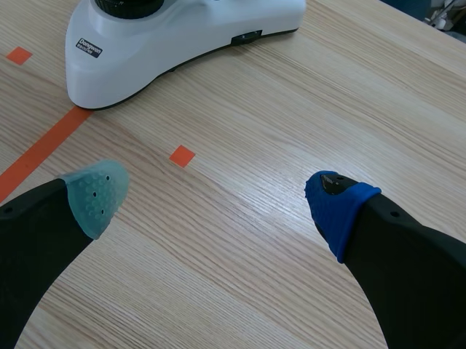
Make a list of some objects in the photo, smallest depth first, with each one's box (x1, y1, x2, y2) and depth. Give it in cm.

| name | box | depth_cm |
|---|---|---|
| white microscope base | [66, 0, 306, 110] | 25.6 |
| orange tape strip | [0, 107, 92, 202] | 26.3 |
| orange tape square | [170, 145, 195, 168] | 29.2 |
| orange tape square | [7, 47, 32, 65] | 30.9 |

